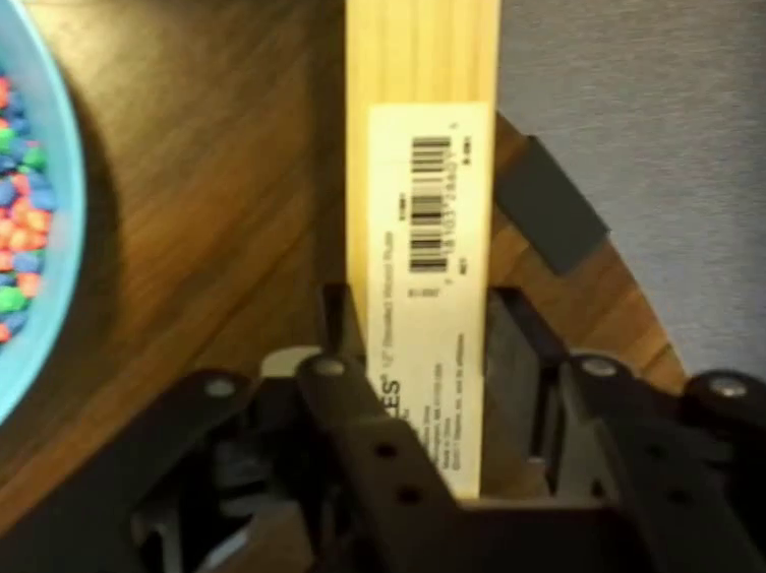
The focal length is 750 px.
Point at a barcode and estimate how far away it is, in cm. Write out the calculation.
Location: (427, 253)
Opposite edges: (427, 273), (431, 138)
Size in the image = √((431 - 427)² + (273 - 138)²) = 135 px
True size ≈ 3.0 cm
Depth = focal length × true size / size in the image = 750 × 3.0 / 135 = 16.7 cm
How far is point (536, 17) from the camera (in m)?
0.95
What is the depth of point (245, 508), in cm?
12.0
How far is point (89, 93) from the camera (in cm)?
24.6
